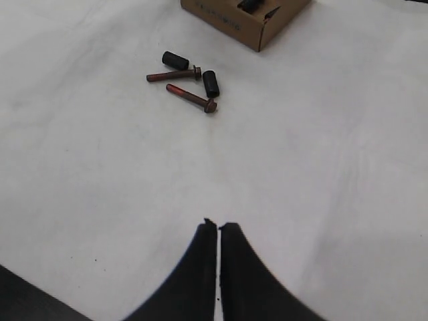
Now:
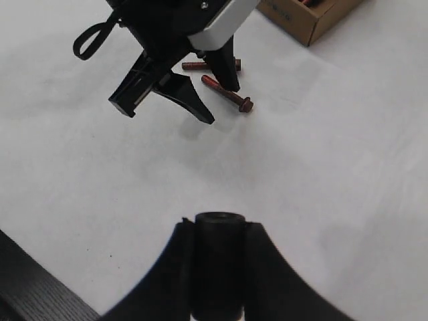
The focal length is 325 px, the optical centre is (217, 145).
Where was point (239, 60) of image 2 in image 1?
[198, 68]
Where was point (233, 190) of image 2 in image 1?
[207, 185]
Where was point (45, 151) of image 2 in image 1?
[20, 170]
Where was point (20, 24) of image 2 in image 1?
out of view
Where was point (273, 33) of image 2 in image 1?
[227, 45]
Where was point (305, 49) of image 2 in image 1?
[257, 54]
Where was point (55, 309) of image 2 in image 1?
out of view
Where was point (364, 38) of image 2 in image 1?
[306, 42]
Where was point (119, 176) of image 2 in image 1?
[96, 185]
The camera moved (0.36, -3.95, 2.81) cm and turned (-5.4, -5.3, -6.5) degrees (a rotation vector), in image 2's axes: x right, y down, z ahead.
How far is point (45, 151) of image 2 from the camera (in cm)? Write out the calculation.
Same point in image 1: (20, 170)
Lens distortion: small
Without the rotation = (20, 170) rotated by (5.4, 5.3, 6.5) degrees = (59, 119)
Shift in y = 119 − 151 = -32 px
Pixels from centre = 119 − 145 = -26 px
Depth = (focal length × move down − pixels from centre × move ahead) / shift = (325 × (-3.95) − (-26) × 2.81) / (-32) = (-1283.75 − (-73.06)) / (-32) = -1210.69 / (-32) = 37.8 cm
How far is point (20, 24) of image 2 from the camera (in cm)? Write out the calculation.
Same point in image 1: out of view, so can't triangulate
Estimated depth ≈ 45.4 cm
